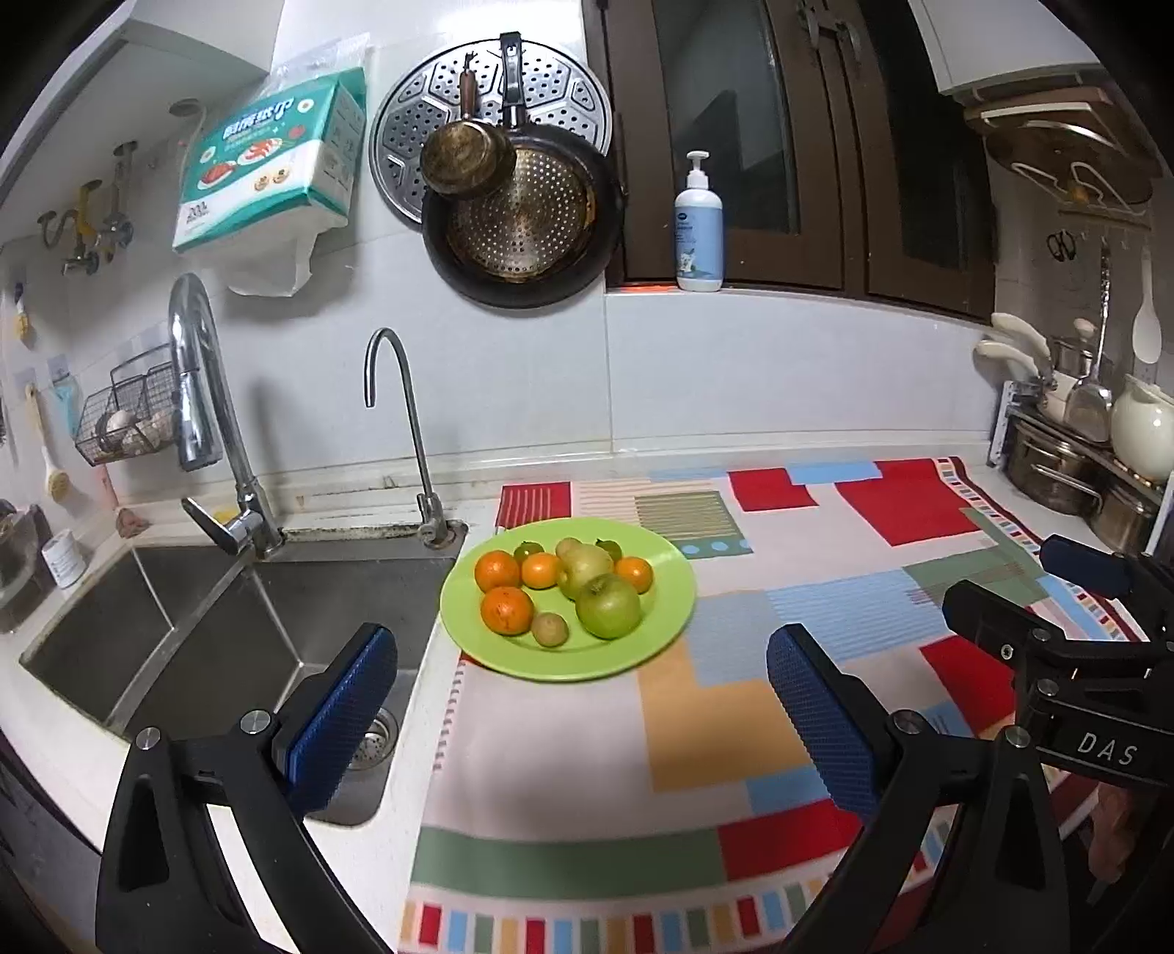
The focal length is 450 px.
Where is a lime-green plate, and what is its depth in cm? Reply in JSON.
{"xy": [585, 657], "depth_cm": 31.3}
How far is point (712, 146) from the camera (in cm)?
46.6
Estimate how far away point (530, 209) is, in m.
0.406
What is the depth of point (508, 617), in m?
0.332
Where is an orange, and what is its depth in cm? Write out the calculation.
Position in the image: (507, 610)
Edge pixels: (480, 611), (533, 611)
Apparent size = 533 - 480 = 53 px
Physical size ≈ 4.1 cm
Depth = focal length * physical size / apparent size = 450 * 4.1 / 53 = 34.8 cm
